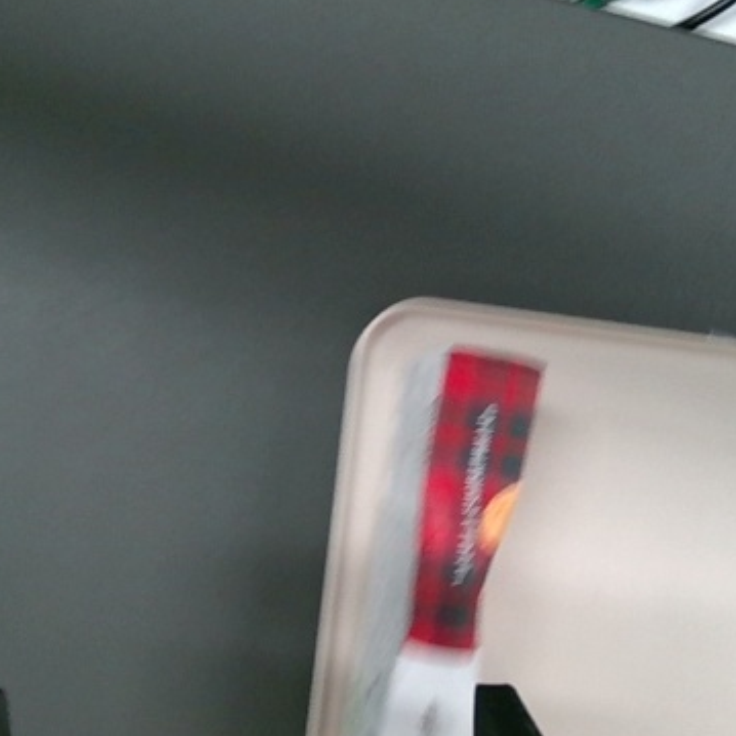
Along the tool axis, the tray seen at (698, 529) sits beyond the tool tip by 10.4 inches.
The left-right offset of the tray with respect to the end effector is 9.2 inches right.
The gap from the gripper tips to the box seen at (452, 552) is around 6.5 inches.
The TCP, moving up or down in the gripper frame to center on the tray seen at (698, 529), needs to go 1.7 inches down.
